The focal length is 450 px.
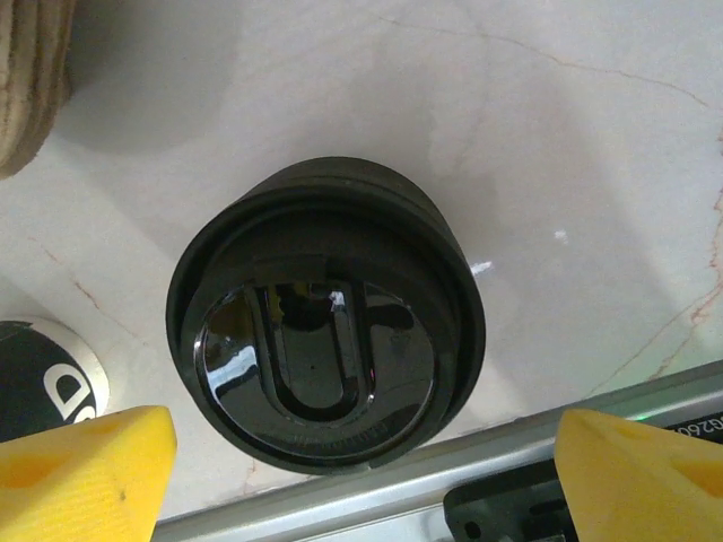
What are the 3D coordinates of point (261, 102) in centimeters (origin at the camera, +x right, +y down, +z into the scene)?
(-3.2, -5.6, 14.7)

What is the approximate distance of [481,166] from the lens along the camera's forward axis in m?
0.149

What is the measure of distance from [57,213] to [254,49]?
0.098 meters

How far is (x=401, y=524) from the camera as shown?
0.212 metres

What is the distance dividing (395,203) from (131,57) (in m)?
0.104

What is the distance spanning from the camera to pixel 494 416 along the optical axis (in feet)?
0.607

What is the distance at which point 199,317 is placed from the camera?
0.110m

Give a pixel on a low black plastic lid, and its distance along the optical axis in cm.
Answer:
(327, 315), 10.6 cm

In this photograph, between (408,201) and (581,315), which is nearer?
(408,201)

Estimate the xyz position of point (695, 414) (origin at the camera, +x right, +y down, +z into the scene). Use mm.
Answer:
(136, 58, 178)

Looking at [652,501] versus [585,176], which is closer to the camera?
[652,501]

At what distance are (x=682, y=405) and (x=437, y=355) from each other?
133 mm

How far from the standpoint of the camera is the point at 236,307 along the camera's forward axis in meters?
0.107

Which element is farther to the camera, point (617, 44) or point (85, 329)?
point (85, 329)

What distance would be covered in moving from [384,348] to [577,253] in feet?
0.295

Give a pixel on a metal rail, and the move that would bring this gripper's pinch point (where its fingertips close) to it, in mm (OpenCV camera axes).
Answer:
(508, 451), offset (63, 44, 95)

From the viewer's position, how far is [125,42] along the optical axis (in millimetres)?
143

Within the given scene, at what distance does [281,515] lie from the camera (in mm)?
212

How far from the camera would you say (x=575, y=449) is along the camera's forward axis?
0.087 meters
